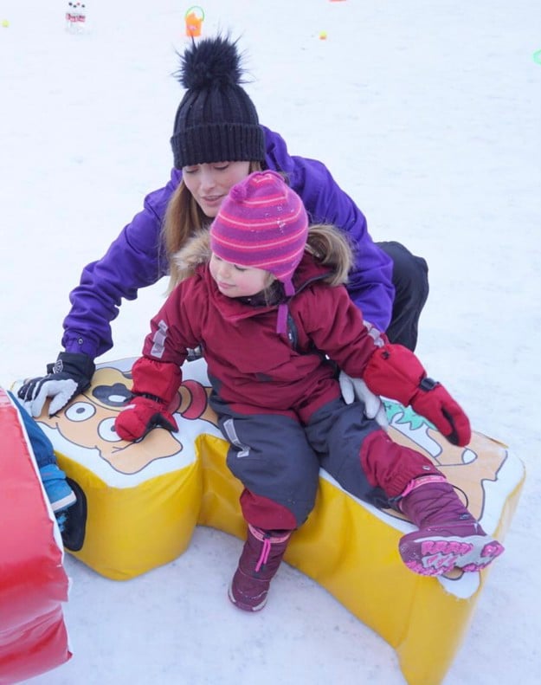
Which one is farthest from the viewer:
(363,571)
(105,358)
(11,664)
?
(105,358)

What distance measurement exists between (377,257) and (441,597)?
0.88m

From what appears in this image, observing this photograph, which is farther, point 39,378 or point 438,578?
point 39,378

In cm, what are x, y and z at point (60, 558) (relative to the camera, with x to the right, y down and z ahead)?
(-36, 37, 119)

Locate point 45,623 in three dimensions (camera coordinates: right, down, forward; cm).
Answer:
(-42, 52, 128)

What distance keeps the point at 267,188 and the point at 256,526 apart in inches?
29.2

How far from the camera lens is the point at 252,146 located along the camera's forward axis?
1.59 meters

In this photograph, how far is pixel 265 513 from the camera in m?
1.53

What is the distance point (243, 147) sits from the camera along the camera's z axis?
1.57 metres

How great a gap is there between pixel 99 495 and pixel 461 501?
0.78 metres

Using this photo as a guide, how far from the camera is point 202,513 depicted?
1780 millimetres

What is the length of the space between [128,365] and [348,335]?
2.26 feet

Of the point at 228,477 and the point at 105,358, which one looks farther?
the point at 105,358

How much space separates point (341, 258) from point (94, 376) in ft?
2.50

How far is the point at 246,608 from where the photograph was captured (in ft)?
5.16

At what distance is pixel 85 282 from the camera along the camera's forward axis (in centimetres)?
189

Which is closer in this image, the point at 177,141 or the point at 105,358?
the point at 177,141

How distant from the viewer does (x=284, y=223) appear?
1.36 metres

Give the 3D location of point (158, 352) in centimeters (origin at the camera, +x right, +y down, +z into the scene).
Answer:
(-26, 2, 163)

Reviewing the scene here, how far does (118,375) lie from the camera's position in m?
1.87

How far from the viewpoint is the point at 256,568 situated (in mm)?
1562

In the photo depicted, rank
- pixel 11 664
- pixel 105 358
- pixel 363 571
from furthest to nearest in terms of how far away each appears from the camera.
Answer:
pixel 105 358 → pixel 363 571 → pixel 11 664

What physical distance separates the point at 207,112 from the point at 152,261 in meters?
0.48
